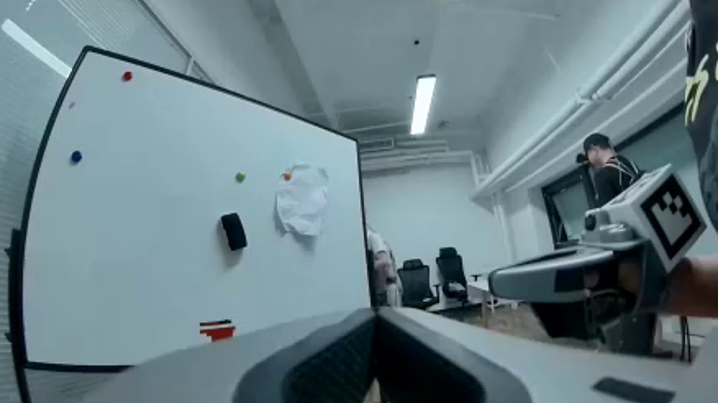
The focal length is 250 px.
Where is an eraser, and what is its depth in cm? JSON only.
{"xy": [231, 231], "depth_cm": 64.9}
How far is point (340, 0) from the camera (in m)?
2.08
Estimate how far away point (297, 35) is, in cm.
242.9
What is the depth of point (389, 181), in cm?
389.6
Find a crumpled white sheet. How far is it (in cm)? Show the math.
Location: (305, 200)
Edge pixels: (276, 195), (326, 207)
Size in pixels = √((326 - 276)² + (207 - 195)²) = 51 px
True size ≈ 18.2 cm
Distance from the camera = focal length × true size / size in pixels = 250 × 18.2 / 51 = 89.2 cm
